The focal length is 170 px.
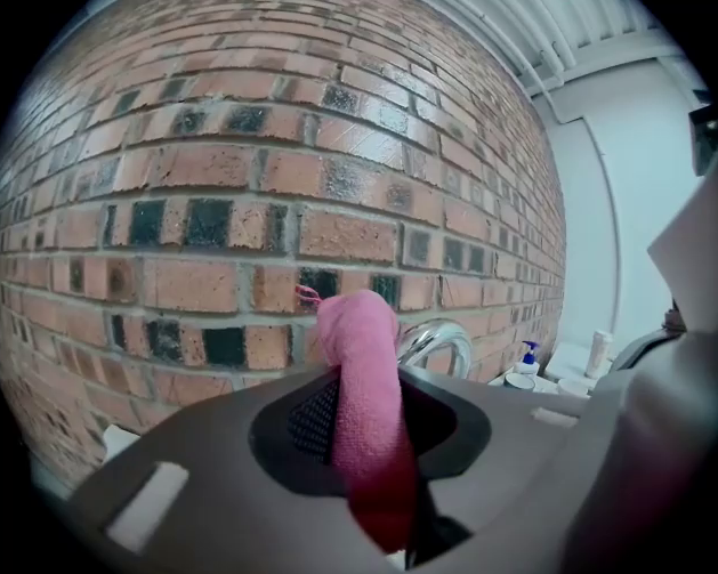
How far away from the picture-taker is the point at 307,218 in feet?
0.535

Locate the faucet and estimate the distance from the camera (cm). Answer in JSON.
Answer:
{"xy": [437, 338], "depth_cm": 12.7}

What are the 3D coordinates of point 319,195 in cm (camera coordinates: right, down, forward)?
(-4.2, -9.4, 16.3)

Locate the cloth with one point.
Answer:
[365, 395]

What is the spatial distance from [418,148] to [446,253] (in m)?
0.161

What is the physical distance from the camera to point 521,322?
0.396 meters

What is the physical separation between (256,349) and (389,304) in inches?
6.32

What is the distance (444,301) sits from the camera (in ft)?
0.813

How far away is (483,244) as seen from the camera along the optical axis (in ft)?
0.897

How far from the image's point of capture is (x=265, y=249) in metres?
0.152

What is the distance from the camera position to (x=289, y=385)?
2.82 inches

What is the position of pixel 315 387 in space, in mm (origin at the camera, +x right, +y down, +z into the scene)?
(-20, 46, 72)

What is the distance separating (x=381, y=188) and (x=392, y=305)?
0.469 ft

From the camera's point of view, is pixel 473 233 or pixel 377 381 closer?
pixel 377 381

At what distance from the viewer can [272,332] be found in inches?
6.46

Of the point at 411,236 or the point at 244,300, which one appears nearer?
the point at 244,300

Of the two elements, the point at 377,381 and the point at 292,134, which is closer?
the point at 377,381

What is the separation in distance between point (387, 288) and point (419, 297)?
0.054 meters

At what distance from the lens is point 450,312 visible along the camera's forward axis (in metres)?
0.256
